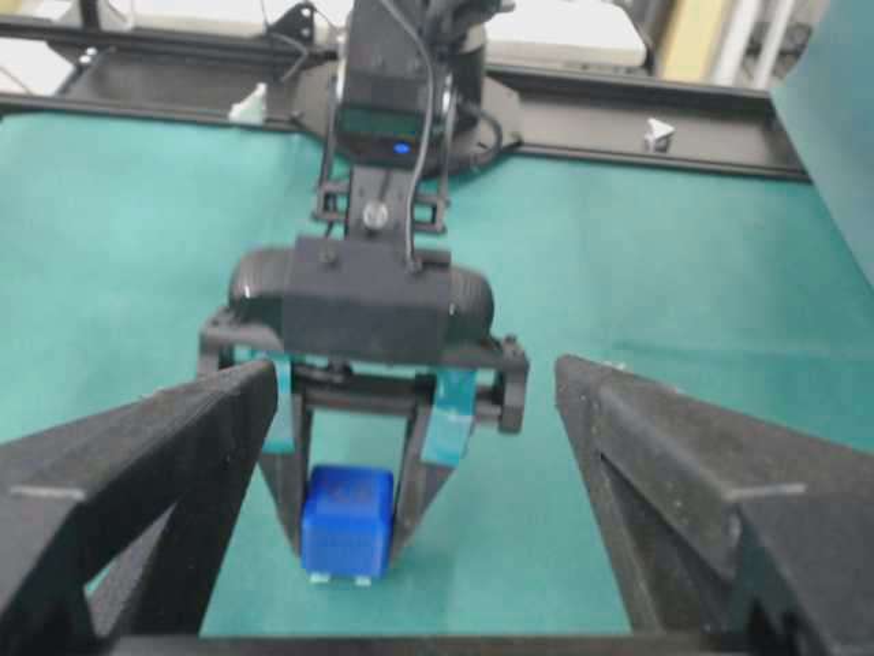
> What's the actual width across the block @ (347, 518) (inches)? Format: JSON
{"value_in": 1.4}
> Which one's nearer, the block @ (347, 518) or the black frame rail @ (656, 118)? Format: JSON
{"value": "block"}
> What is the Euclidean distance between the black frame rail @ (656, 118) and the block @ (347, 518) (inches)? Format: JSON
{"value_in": 23.6}
